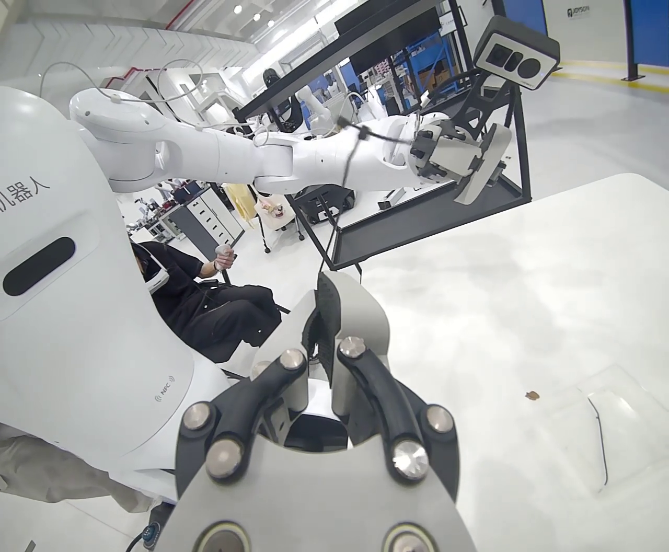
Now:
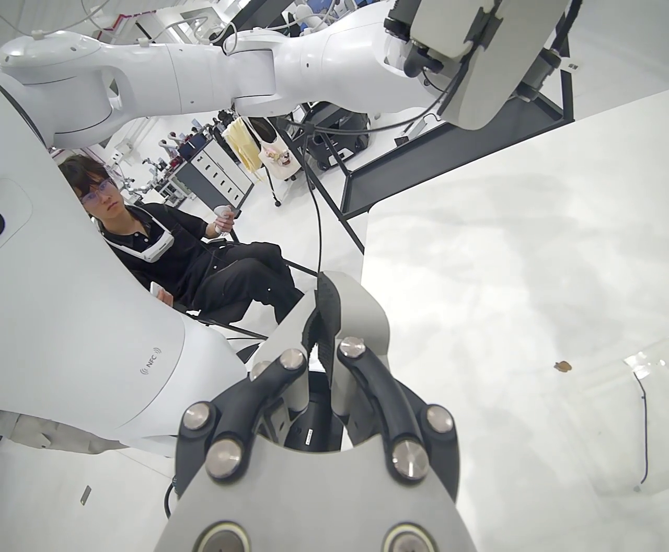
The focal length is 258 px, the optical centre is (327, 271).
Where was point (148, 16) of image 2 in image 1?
[158, 73]
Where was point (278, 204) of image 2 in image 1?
[267, 250]
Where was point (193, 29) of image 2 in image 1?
[199, 89]
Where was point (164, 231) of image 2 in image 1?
[160, 268]
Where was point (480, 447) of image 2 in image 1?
[470, 467]
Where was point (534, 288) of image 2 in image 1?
[505, 331]
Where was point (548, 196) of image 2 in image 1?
[511, 258]
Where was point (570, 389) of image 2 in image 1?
[539, 413]
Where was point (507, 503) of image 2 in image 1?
[496, 513]
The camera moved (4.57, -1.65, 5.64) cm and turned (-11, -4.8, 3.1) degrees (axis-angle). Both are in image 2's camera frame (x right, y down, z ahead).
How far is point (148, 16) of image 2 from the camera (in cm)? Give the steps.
Same point in image 1: (158, 73)
Lens distortion: too large to triangulate
Depth ≈ 328.9 cm
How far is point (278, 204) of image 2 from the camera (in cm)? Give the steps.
Same point in image 1: (267, 250)
Lens distortion: small
Without the rotation = (267, 250) rotated by (11, 4.8, -3.1) degrees = (285, 202)
Disparity in x = 285 - 278 = 7 px, too small to triangulate
Depth ≈ 169.5 cm
